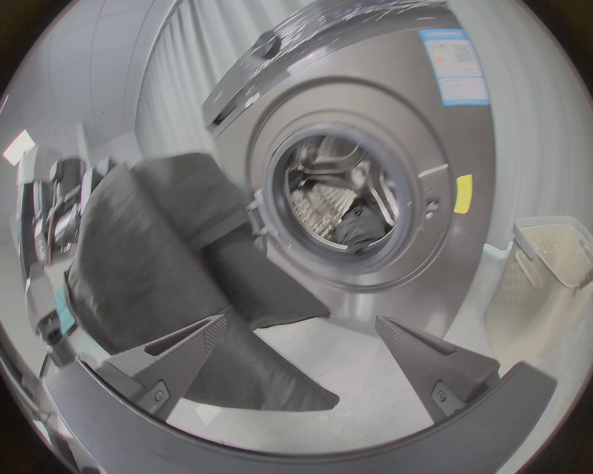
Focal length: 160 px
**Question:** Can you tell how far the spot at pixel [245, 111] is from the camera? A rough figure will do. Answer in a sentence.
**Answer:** The camera sees the spot at pixel [245, 111] at a depth of 282 millimetres.

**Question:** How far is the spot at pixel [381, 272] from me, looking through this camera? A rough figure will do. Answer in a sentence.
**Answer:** The spot at pixel [381, 272] appears at a camera distance of 319 millimetres.

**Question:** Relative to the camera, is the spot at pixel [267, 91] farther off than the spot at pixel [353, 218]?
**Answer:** Nope

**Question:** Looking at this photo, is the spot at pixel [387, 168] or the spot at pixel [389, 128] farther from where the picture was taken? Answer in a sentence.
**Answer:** Comparing the spot at pixel [387, 168] with the spot at pixel [389, 128], the object at greater depth is the spot at pixel [387, 168].

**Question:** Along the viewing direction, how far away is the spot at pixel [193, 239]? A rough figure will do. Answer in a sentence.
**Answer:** From the lens, the spot at pixel [193, 239] is about 130 millimetres away.

